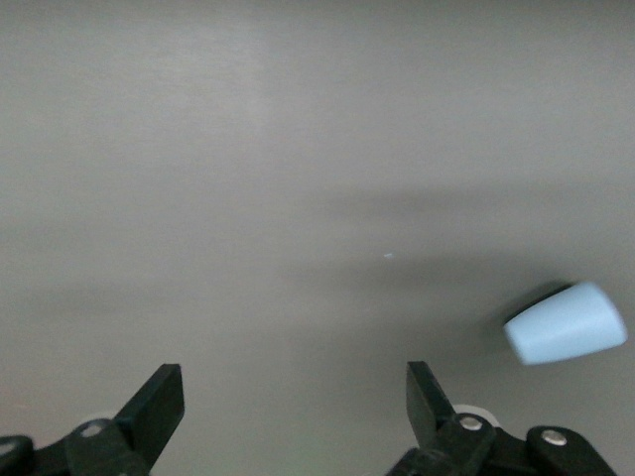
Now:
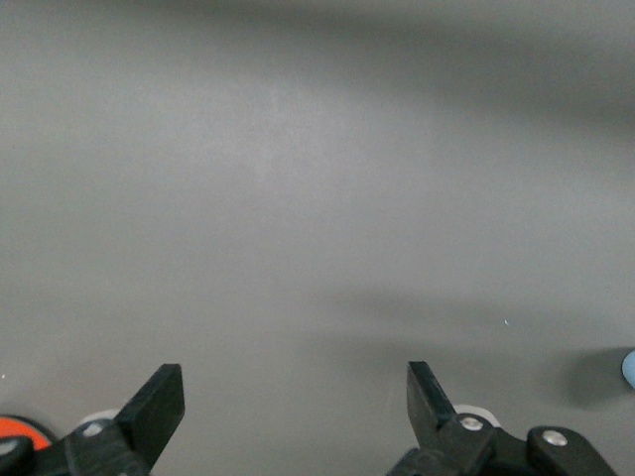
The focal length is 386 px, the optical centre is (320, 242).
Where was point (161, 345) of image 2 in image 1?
[37, 346]
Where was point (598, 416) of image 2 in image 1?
[498, 327]
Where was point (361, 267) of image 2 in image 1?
[219, 225]
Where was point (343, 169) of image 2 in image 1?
[168, 118]
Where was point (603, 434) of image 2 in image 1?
[505, 343]
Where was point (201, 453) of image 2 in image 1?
hidden
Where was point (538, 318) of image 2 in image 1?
[421, 243]
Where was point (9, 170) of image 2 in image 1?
out of view
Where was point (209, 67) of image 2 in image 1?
out of view
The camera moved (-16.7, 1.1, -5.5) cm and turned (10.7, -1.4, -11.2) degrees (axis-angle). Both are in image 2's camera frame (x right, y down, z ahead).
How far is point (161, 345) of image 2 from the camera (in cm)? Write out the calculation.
Match in image 1: (37, 346)
Lens distortion: small
Without the rotation = (37, 346) rotated by (-10.7, 1.4, 11.2) degrees = (14, 365)
Parallax in x = 14 - 161 = -147 px
Pixels from centre = 14 - 320 = -306 px
Depth = (focal length * move right - pixels from centre * move ahead) / parallax = (386 * (-16.7) - (-306) * (-5.5)) / (-147) = (-6446.2 - 1683) / (-147) = -8129.2 / (-147) = 55.3 cm
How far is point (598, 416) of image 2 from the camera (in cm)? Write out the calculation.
Match in image 1: (498, 327)
Lens distortion: small
Without the rotation = (498, 327) rotated by (-10.7, 1.4, 11.2) degrees = (494, 446)
Parallax in x = 494 - 598 = -104 px
Pixels from centre = 494 - 320 = 174 px
Depth = (focal length * move right - pixels from centre * move ahead) / parallax = (386 * (-16.7) - 174 * (-5.5)) / (-104) = (-6446.2 - (-957)) / (-104) = -5489.2 / (-104) = 52.8 cm
